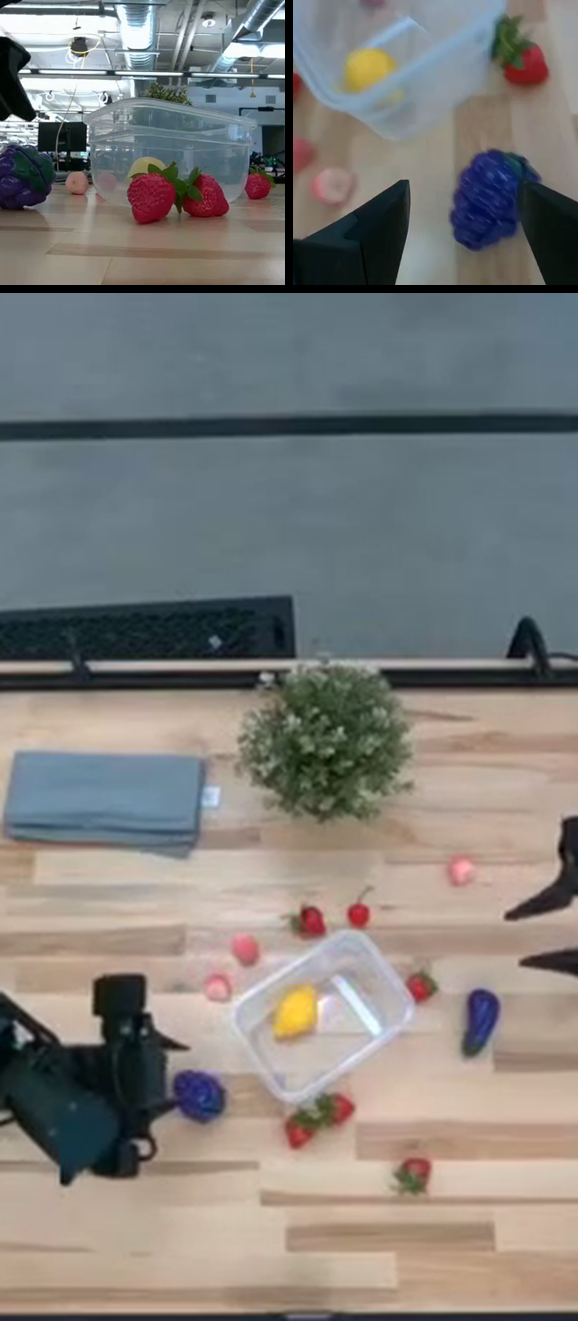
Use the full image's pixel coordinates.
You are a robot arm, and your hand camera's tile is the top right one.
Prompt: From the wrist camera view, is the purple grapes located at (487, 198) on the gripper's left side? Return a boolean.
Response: false

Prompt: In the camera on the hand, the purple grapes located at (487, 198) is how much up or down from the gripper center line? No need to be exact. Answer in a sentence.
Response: That's 2 cm down, gripper frame.

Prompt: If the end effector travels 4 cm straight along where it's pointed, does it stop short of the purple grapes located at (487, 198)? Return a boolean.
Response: false

